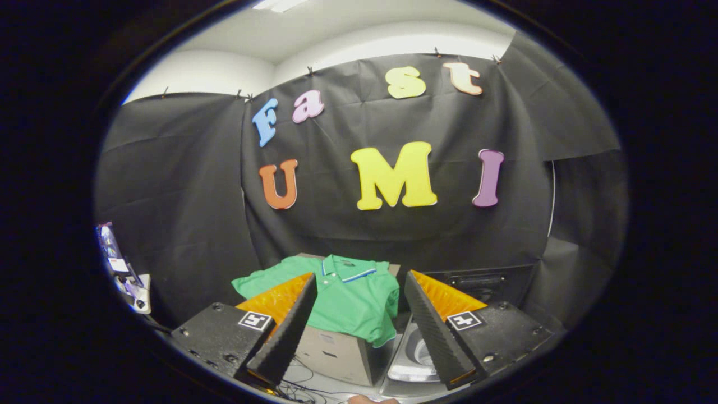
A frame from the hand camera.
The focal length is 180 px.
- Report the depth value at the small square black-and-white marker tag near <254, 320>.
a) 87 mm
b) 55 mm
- b) 55 mm
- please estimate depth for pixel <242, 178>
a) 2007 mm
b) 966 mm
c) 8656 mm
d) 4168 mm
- b) 966 mm
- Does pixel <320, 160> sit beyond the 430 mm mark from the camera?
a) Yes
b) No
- a) Yes
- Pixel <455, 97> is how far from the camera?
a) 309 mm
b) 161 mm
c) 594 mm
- c) 594 mm
